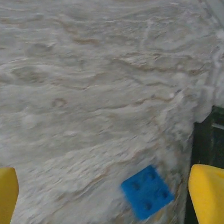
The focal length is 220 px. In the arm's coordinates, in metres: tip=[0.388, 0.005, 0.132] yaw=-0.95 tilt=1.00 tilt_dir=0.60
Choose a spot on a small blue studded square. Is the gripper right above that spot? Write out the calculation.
Small blue studded square: pixel (146, 191)
Going straight down, the gripper lands at: (100, 203)
Gap right in the image ≈ 0.037 m
Gap up in the image ≈ 0.007 m
Image right, in the arm's axes = (cos(yaw), sin(yaw)) = (cos(-0.95), sin(-0.95)) = (0.582, -0.813)
Image up, in the arm's axes = (-sin(yaw), cos(yaw)) = (0.813, 0.582)
Move = gap right × image right + gap up × image up = 0.037 × (0.582, -0.813) + 0.007 × (0.813, 0.582) = (0.027, -0.026) m
Goal = tip + move = (0.388, 0.005) + (0.027, -0.026) = (0.415, -0.021) m
Distance to move = √(0.027² + (-0.026)²) = 0.037 m
Lined up (within 0.02 m)? 0.037 ≥ 0.02, so no
